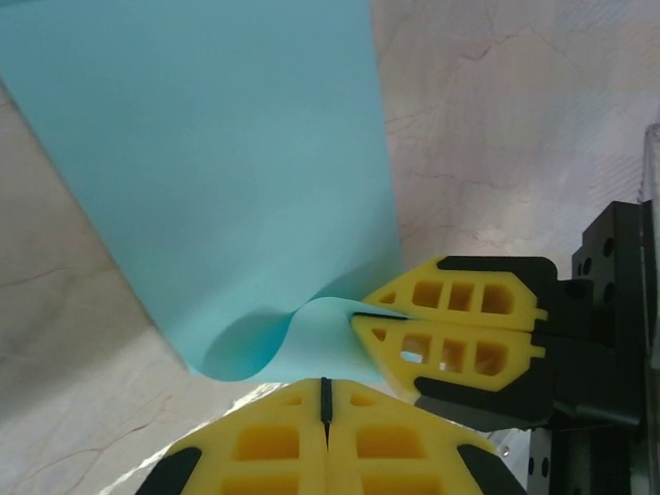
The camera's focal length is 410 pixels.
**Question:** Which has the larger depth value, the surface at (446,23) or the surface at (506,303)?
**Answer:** surface at (446,23)

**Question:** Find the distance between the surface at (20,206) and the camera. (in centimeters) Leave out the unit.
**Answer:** 7.9

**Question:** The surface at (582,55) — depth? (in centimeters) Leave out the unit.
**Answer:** 26.7

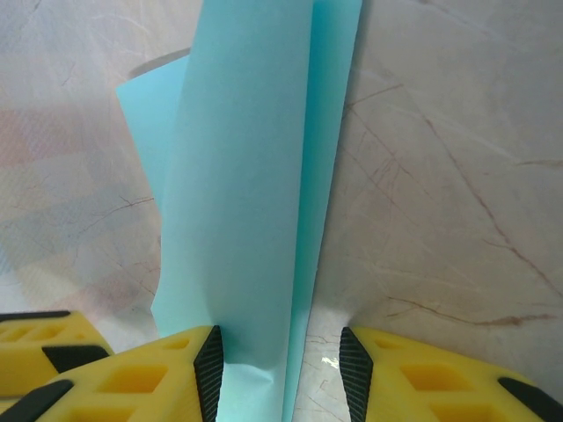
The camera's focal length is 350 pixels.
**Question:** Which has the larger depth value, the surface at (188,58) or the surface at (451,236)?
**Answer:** surface at (188,58)

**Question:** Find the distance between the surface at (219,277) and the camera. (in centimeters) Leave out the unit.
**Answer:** 11.0

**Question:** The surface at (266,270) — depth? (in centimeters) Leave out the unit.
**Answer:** 9.7

